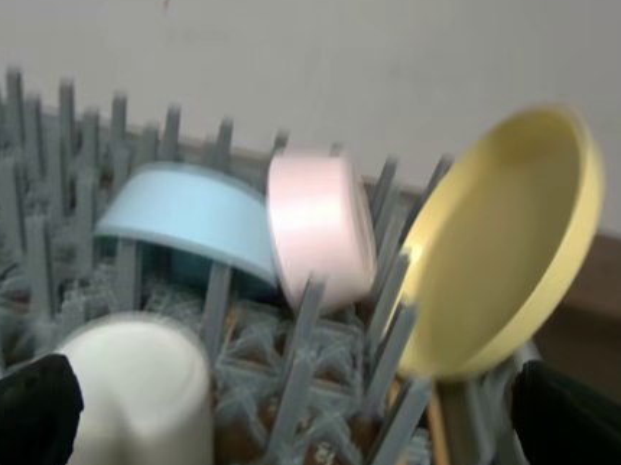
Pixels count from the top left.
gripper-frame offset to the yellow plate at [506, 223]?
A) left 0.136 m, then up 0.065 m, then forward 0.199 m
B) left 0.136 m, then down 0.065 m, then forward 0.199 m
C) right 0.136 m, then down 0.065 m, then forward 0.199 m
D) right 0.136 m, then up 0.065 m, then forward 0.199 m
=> C
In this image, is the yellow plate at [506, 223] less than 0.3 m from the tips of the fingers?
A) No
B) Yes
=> B
